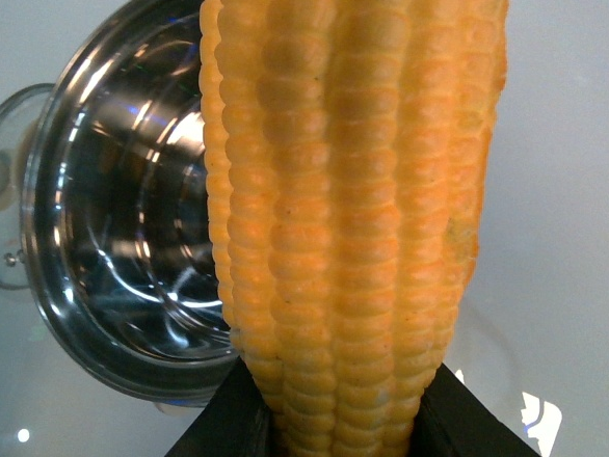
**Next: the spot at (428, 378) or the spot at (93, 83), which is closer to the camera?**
spot at (428, 378)

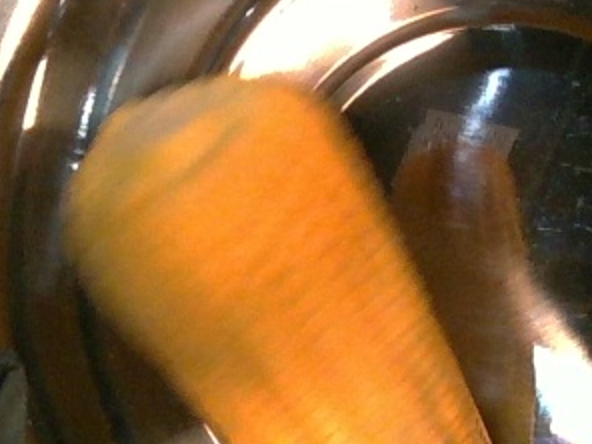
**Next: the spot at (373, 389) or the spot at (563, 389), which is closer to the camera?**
spot at (373, 389)

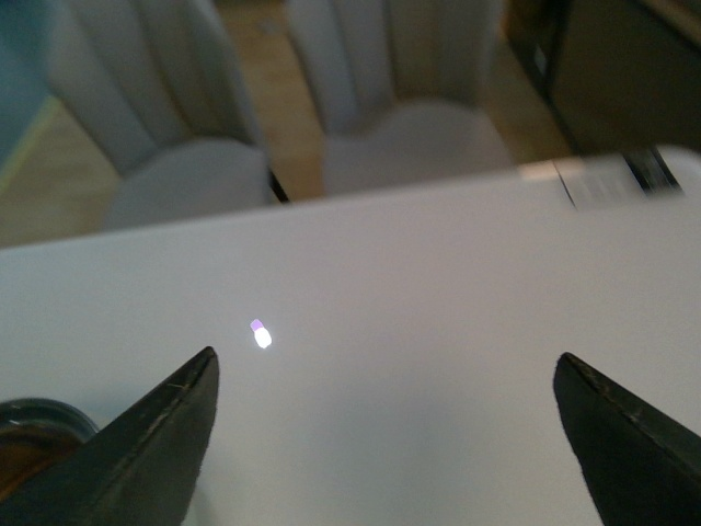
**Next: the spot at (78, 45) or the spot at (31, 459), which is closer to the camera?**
spot at (31, 459)

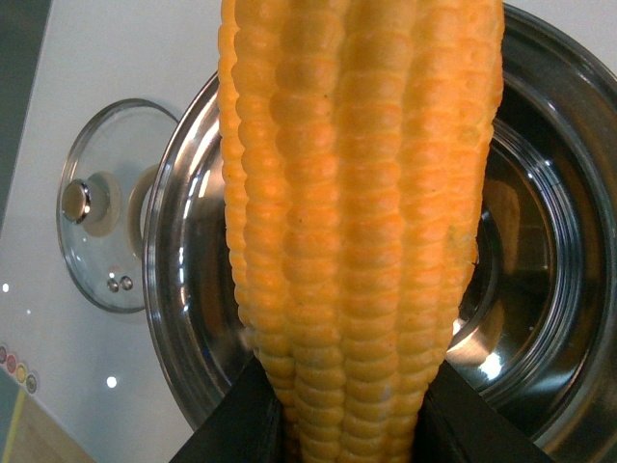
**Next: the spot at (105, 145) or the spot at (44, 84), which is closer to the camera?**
spot at (105, 145)

